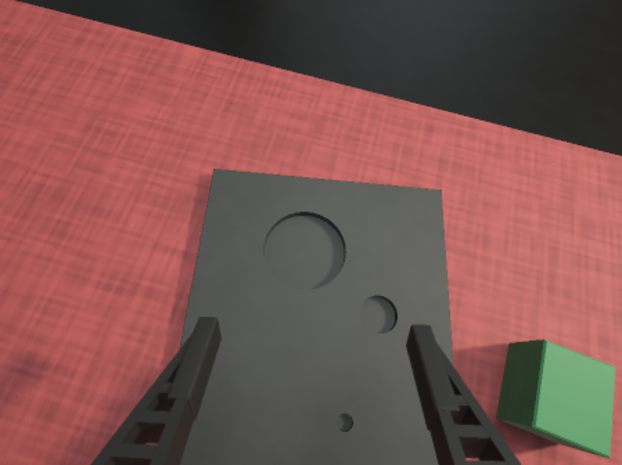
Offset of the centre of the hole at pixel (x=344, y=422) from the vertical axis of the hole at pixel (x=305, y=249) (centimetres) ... 10.4
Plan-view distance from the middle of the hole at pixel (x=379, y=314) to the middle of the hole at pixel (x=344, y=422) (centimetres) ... 6.4
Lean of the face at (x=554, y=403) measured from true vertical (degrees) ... 90
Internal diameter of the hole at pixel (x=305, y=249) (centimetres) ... 5.4
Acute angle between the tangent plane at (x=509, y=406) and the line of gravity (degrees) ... 0
